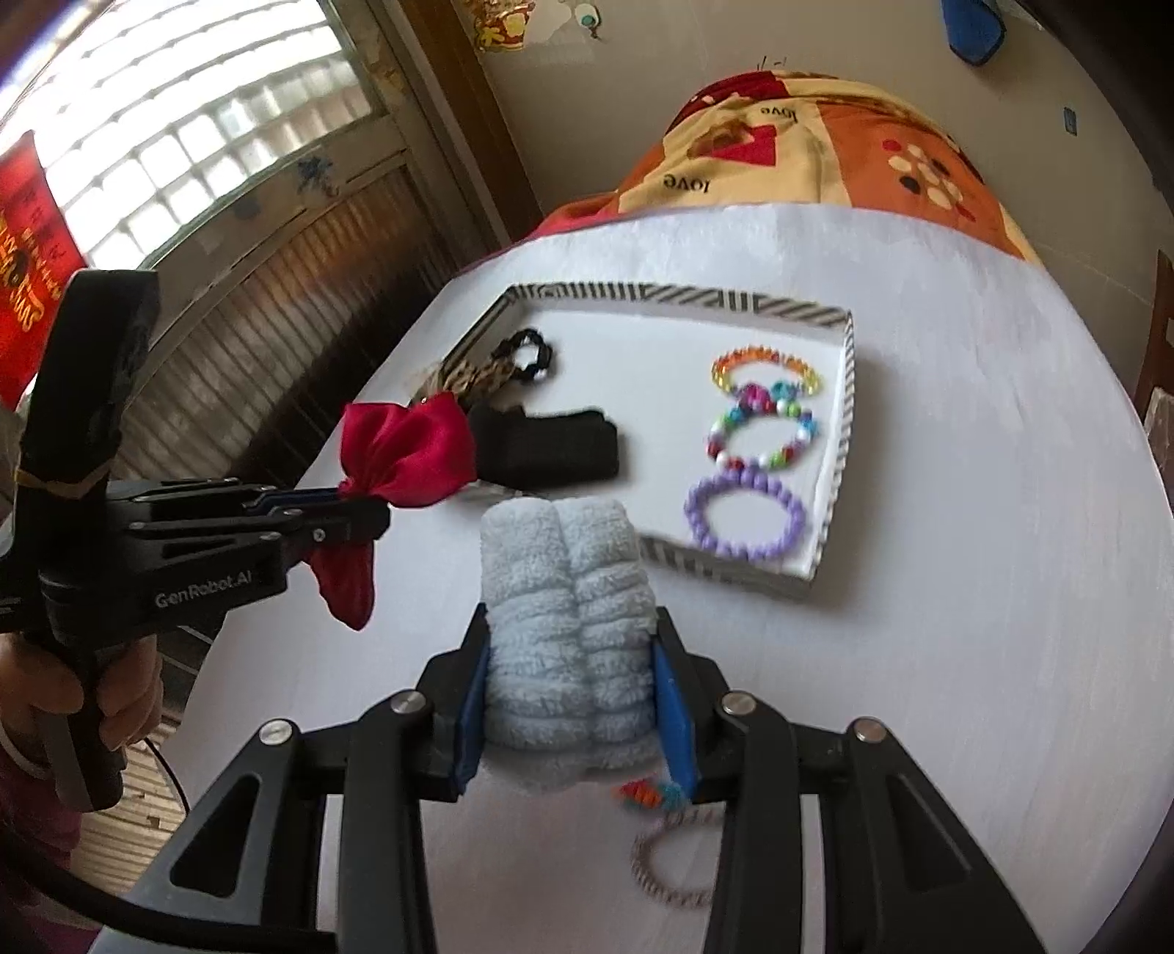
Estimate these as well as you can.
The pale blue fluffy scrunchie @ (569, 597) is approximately 38 mm in width.
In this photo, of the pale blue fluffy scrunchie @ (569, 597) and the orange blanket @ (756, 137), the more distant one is the orange blanket.
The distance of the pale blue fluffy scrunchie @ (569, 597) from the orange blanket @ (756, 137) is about 627 mm.
